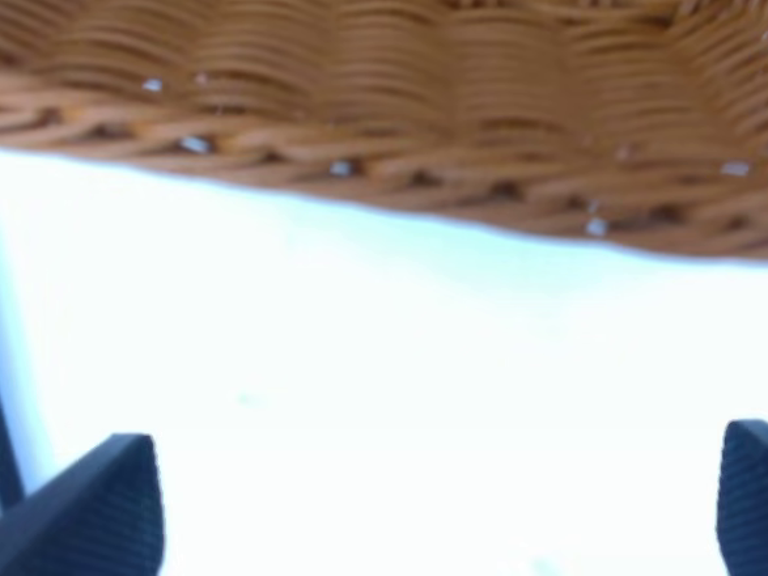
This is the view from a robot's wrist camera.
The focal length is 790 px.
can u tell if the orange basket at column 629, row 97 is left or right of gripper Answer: right
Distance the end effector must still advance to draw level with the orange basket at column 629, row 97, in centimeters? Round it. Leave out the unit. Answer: 8
